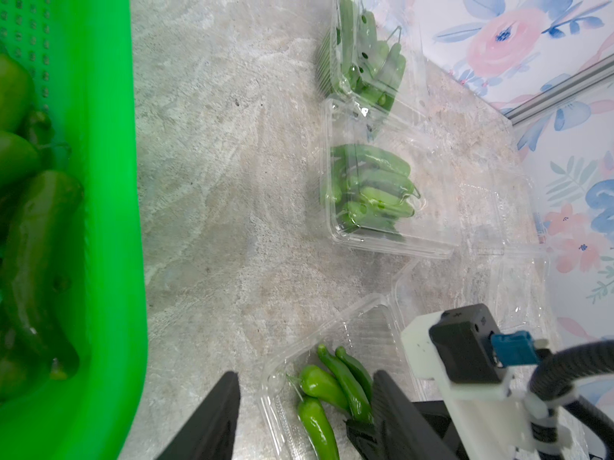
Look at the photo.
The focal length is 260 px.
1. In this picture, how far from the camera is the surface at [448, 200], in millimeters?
407 mm
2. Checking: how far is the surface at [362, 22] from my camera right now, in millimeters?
276 mm
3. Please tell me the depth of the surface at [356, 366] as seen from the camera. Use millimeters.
231 mm
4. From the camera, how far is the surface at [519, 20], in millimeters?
459 mm
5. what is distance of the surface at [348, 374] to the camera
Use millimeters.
219 mm
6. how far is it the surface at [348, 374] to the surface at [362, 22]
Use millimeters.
328 mm
